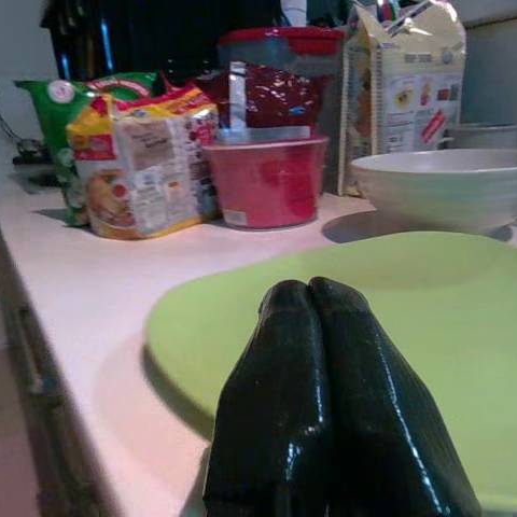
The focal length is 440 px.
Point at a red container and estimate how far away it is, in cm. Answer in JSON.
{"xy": [267, 183], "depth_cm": 43.0}
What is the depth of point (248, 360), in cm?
7.3
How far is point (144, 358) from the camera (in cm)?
21.9
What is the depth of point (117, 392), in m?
0.193
